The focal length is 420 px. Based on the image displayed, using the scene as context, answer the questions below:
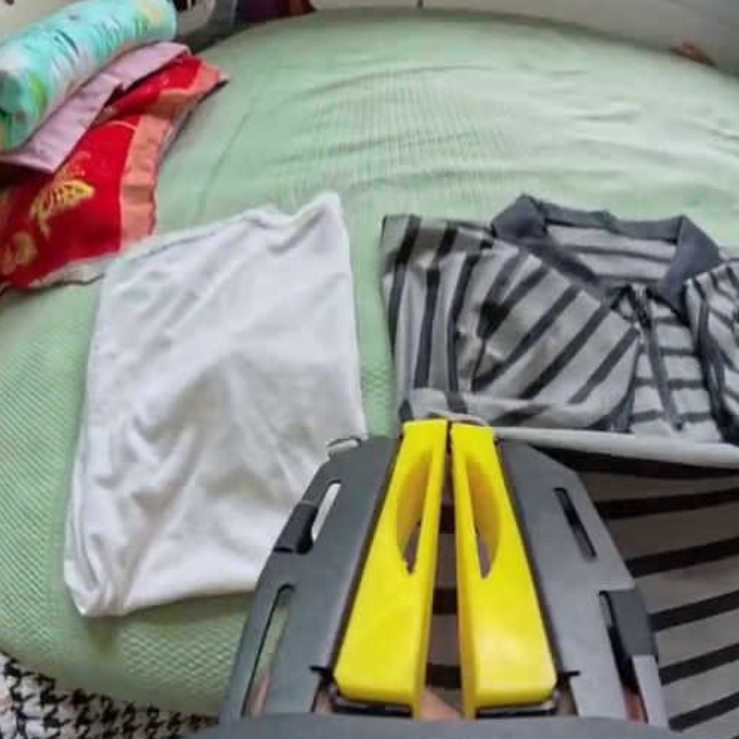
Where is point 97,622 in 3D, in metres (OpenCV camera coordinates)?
(-0.277, 0.222, 0.313)

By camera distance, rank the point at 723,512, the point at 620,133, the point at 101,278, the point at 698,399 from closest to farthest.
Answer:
the point at 723,512 < the point at 698,399 < the point at 101,278 < the point at 620,133

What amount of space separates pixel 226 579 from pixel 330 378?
199 millimetres

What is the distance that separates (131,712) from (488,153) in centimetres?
97.3

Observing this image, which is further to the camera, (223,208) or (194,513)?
(223,208)

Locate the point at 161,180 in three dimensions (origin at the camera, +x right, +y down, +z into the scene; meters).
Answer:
(-0.386, -0.351, 0.698)

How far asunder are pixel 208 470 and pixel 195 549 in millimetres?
73

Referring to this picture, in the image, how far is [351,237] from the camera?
51.1 centimetres

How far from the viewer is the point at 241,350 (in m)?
0.400

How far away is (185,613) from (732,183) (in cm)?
108.7

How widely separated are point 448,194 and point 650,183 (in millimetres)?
357

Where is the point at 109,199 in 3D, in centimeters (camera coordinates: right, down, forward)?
(-42.0, -28.1, 59.0)

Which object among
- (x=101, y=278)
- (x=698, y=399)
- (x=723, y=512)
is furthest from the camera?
(x=101, y=278)

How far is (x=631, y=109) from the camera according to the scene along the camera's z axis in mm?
772

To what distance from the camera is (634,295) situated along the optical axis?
1.401 feet

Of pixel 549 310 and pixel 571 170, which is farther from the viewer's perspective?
pixel 571 170

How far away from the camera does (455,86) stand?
0.800 metres

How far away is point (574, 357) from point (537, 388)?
59mm

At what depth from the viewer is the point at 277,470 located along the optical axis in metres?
0.363

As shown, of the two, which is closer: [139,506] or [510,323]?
[139,506]

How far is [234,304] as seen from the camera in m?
0.450

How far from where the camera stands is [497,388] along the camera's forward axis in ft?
1.256

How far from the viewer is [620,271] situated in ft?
1.502
